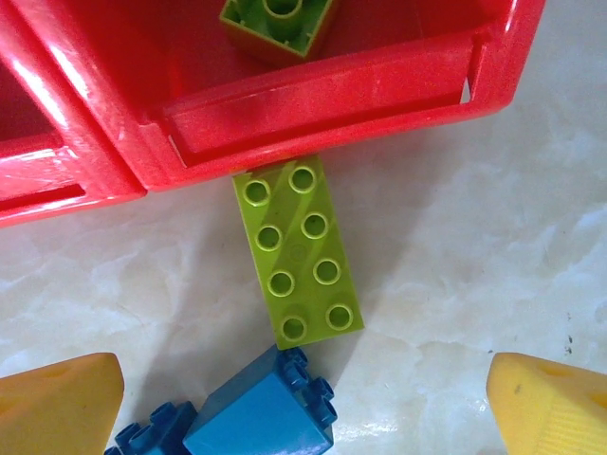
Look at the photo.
Q: What distance is there between the long lime brick at (298, 251) and the small lime brick at (278, 24)?
A: Roughly 76 millimeters.
Q: How far does the camera sit from the long lime brick at (298, 251)?
A: Maybe 128 millimeters.
Q: Taking depth into account, what's the distance between point (88, 221) and point (377, 73)?
A: My estimate is 124 millimeters.
Q: What's the straight distance from point (377, 387) over to point (557, 373)?
A: Somewhere around 82 millimeters.
